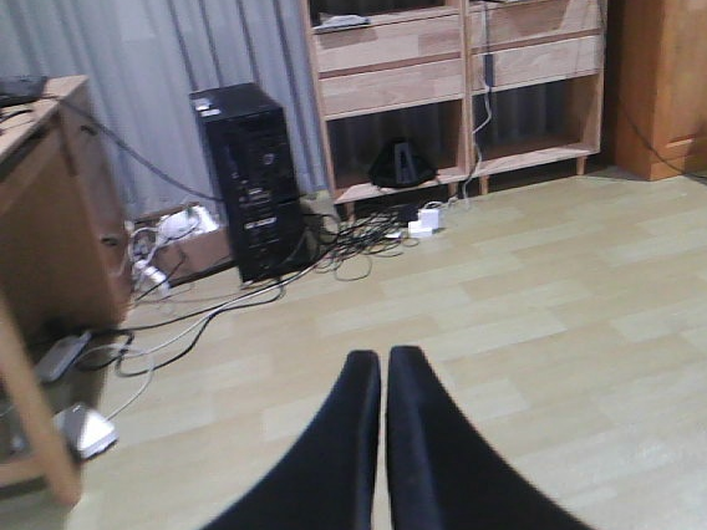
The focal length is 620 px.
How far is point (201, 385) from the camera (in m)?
1.66
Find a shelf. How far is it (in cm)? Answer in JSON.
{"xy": [447, 77], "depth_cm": 235.4}
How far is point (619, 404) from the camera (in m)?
1.42
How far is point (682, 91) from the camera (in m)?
2.45
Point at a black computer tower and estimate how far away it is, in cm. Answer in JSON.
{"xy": [250, 177], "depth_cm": 199.8}
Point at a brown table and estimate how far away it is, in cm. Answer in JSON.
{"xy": [50, 215], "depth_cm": 181.6}
